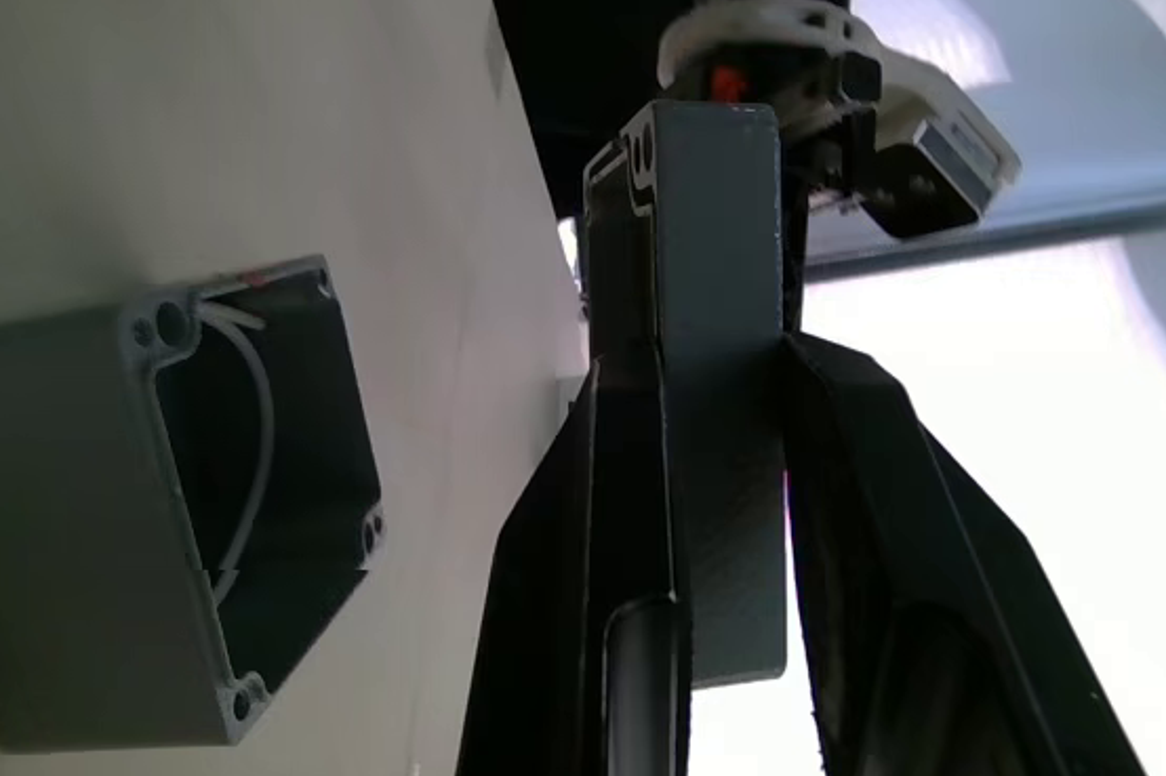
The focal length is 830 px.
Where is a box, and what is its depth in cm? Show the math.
Location: (179, 505)
Opposite edges: (109, 303), (203, 745)
Apparent size = sqrt((203 - 109)**2 + (745 - 303)**2) = 452 px
Real size ~ 7.4 cm
Distance from the camera = focal length * real size / apparent size = 830 * 7.4 / 452 = 13.6 cm
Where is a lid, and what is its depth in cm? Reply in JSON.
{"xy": [722, 381], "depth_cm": 9.9}
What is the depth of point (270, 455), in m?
0.19
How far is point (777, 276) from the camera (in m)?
0.10
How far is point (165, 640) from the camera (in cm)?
13.1
